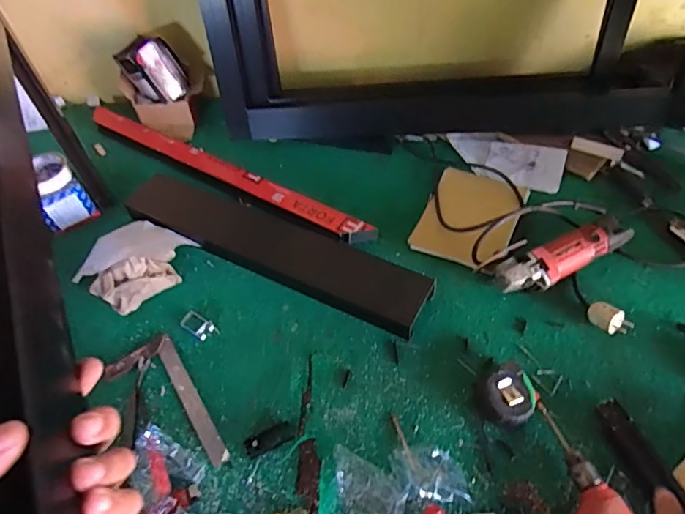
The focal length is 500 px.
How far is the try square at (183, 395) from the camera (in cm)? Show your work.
Edge pixels: (143, 344), (218, 467)
Actual span ≈ 21.8 cm
Span in pixels = √((218 - 143)² + (467 - 344)²) = 144 px
Depth = focal length · actual span / span in pixels = 500 · 21.8 / 144 = 75.7 cm
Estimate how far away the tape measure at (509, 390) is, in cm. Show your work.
Edge pixels: (509, 361), (509, 427)
Actual span ≈ 9.5 cm
Span in pixels = 427 - 361 = 66 px
Depth = focal length · actual span / span in pixels = 500 · 9.5 / 66 = 72.0 cm
